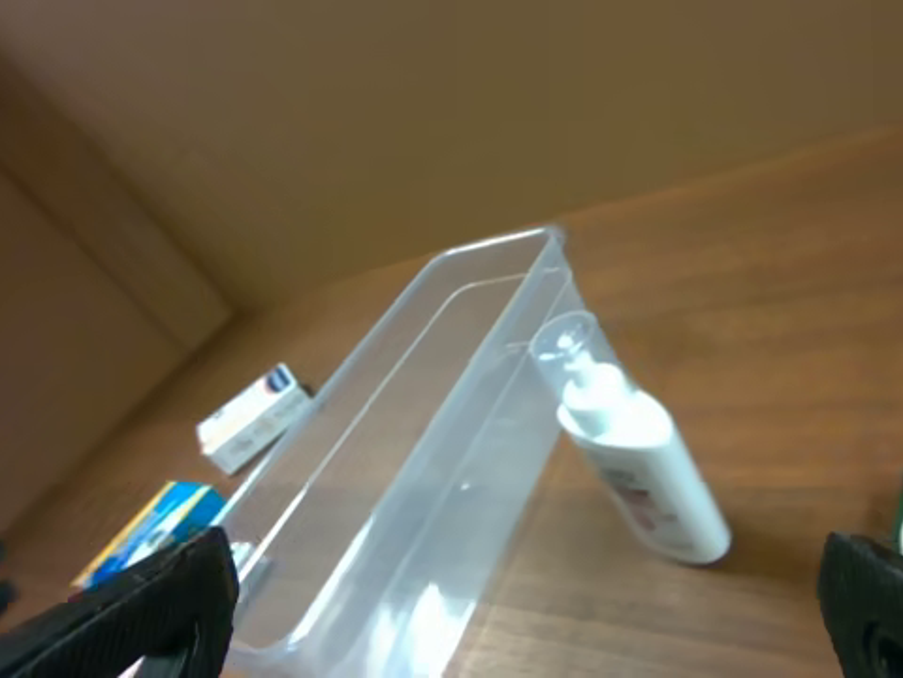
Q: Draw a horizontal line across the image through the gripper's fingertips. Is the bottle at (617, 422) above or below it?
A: Above
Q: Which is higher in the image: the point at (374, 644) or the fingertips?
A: The fingertips
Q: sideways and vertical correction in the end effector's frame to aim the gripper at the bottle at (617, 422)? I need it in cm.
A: Right: 2.9 centimetres, down: 6.5 centimetres
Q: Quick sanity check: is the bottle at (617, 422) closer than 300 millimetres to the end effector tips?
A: Yes
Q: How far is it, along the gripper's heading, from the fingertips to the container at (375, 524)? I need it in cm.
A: About 14.3 centimetres
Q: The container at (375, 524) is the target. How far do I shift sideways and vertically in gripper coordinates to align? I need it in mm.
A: Left: 77 millimetres, down: 120 millimetres
